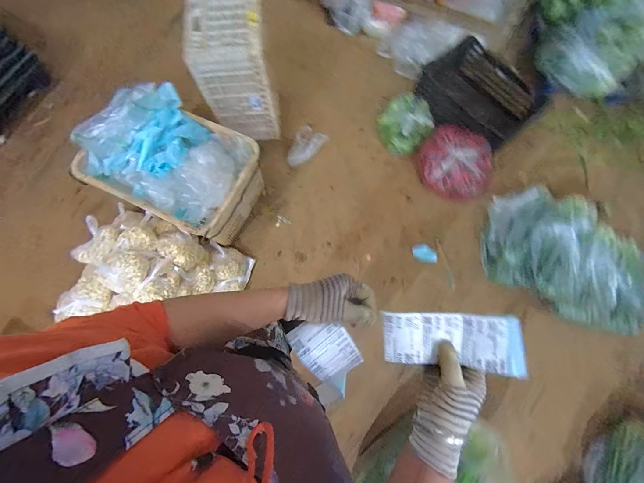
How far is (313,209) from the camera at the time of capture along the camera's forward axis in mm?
1496

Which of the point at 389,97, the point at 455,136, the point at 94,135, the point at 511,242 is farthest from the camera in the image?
the point at 389,97

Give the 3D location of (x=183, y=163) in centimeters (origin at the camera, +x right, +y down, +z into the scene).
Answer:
(-56.0, -31.6, 111.4)

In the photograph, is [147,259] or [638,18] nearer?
[147,259]

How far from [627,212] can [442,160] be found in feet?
3.213

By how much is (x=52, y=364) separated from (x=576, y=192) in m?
1.882

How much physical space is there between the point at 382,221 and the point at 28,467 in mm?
1447

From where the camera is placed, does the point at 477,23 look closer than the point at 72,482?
No

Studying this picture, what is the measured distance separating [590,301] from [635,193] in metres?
0.729

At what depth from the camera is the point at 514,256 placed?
124.4cm

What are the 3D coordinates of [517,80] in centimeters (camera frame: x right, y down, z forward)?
(104.0, -85.5, 147.1)

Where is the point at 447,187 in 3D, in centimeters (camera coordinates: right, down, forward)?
(63.9, -27.5, 140.5)

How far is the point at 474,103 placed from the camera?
1.455 metres

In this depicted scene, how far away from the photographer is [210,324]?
1.169 ft

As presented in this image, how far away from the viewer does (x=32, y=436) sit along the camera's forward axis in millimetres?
141

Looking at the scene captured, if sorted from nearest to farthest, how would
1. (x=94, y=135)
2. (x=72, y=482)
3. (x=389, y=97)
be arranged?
(x=72, y=482) → (x=94, y=135) → (x=389, y=97)

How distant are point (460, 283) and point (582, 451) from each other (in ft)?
2.512

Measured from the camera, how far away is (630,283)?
3.898 feet

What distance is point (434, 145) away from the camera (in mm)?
1401

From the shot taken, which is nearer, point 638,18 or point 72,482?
point 72,482

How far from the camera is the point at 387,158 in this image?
1501 mm

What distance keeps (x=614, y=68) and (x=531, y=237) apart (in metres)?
1.059

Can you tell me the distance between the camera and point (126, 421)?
17.6 centimetres
